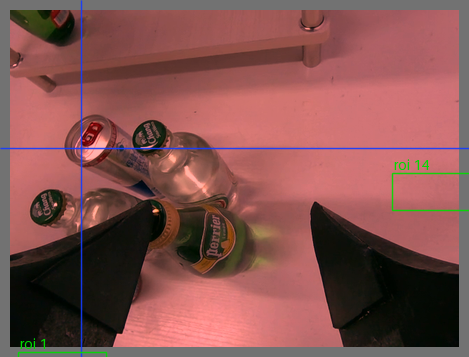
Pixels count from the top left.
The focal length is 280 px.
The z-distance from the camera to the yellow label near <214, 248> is 0.206 metres.
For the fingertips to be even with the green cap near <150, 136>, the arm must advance 0.066 metres.
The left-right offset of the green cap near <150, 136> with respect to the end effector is 0.059 metres left.
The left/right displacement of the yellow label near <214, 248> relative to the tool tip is 0.014 metres left.
